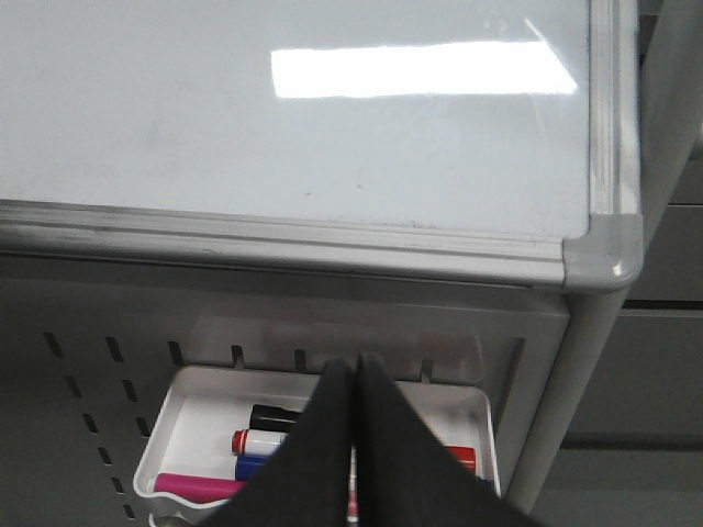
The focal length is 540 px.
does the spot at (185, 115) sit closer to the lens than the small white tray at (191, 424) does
yes
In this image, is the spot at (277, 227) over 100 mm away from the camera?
yes
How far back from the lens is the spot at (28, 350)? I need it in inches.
about 13.6 in
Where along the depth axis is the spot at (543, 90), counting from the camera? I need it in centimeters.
about 23.9 cm
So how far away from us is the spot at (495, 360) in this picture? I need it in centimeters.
about 32.8 cm
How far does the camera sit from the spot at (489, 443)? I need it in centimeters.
about 33.5 cm
